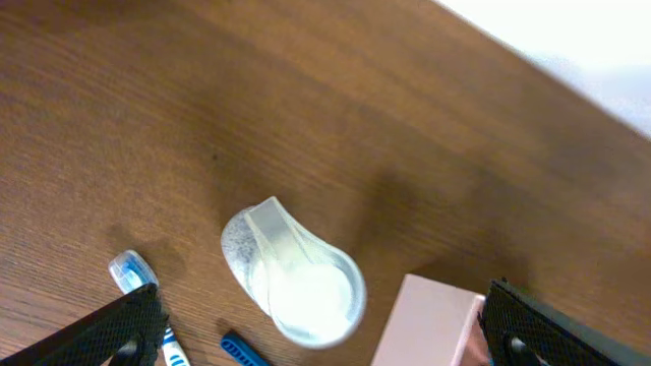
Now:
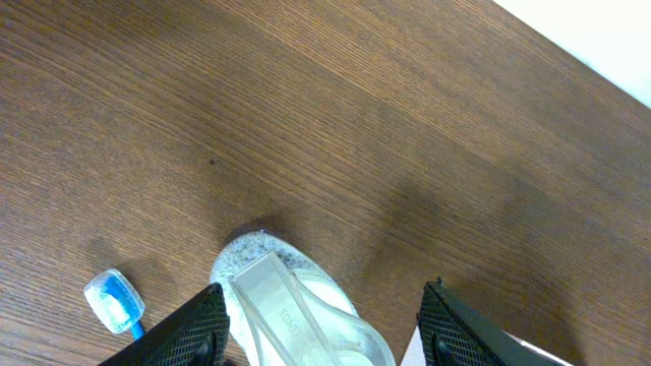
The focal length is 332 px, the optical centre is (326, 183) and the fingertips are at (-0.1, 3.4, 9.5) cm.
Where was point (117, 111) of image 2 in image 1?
[130, 114]
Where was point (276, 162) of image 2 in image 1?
[270, 156]
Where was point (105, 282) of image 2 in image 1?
[126, 259]
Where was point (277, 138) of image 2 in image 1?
[270, 136]
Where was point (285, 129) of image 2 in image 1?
[277, 128]
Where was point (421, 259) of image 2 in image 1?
[400, 240]
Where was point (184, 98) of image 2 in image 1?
[188, 102]
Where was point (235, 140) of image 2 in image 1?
[234, 138]
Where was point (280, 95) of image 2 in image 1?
[271, 98]
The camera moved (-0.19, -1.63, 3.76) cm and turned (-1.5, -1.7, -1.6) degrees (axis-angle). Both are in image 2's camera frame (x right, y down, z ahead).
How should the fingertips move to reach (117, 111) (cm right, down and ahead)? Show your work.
In image 1: (130, 114)
Lens distortion: small
Corrected for the turn = (130, 114) rotated by (1.5, 1.7, 1.6) degrees = (144, 101)
Disparity in x = 144 - 117 = 27 px
Pixels from centre = 144 - 326 = -182 px
Depth = (focal length × move right - pixels from centre × move ahead) / disparity = (332 × (-0.19) - (-182) × 3.76) / 27 = (-63.08 - (-684.32)) / 27 = 621.24 / 27 = 23.0 cm
Right of the camera ≈ -14.7 cm
Down from the camera ≈ -5.1 cm
Offset = (right, down, depth) - fingertips = (-14.7, -5.1, 23.0) - (-0.1, 3.4, 9.5) = (-14.6, -8.5, 13.5) cm
Between the fingers? no
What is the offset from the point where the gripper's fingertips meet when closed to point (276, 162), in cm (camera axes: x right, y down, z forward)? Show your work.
In image 1: (270, 156)
Lens distortion: small
Corrected for the turn = (270, 156) rotated by (1.5, 1.7, 1.6) degrees = (281, 146)
Disparity in y = 146 - 162 = -16 px
Pixels from centre = 146 - 183 = -37 px
Depth = (focal length × move down - pixels from centre × move ahead) / disparity = (332 × (-1.63) - (-37) × 3.76) / (-16) = (-541.16 - (-139.12)) / (-16) = -402.04 / (-16) = 25.1 cm
Right of the camera = (x - centre x) × depth / focal length = (276 - 326) × 25.1 / 332 = -3.8 cm
Down from the camera = (y - centre y) × depth / focal length = (162 - 183) × 25.1 / 332 = -1.6 cm
Offset = (right, down, depth) - fingertips = (-3.8, -1.6, 25.1) - (-0.1, 3.4, 9.5) = (-3.7, -5.0, 15.6) cm
Between the fingers? no
